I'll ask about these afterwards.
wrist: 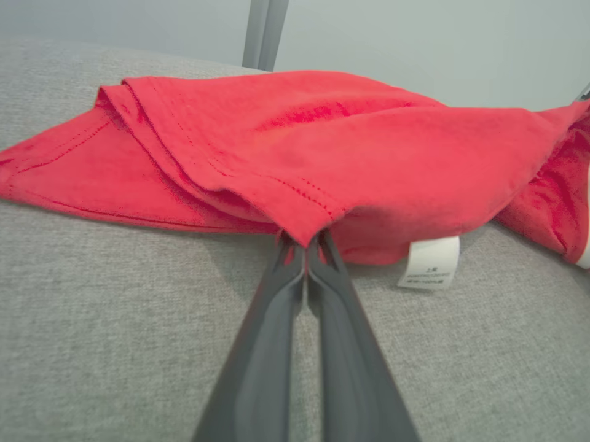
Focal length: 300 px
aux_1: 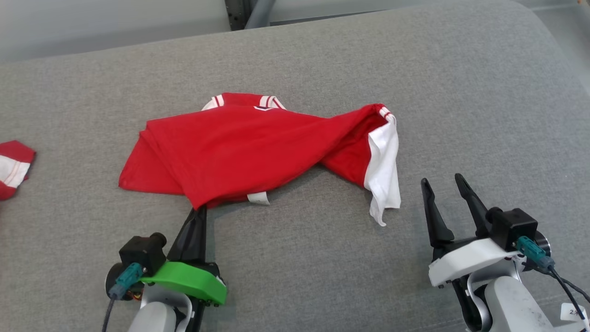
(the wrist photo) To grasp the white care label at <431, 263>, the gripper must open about 0.9 inches.
